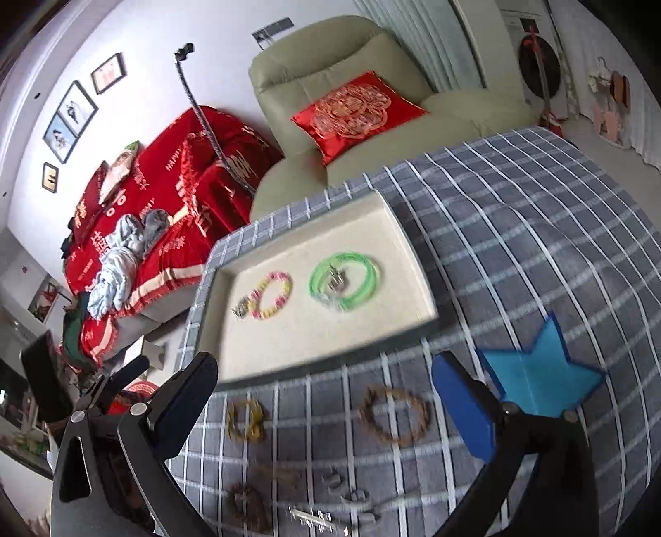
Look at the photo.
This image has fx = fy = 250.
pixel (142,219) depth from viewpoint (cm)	139
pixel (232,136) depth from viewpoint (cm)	119
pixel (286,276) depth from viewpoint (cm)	34
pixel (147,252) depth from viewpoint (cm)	120
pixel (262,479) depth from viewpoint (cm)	19
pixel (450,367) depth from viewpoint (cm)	9
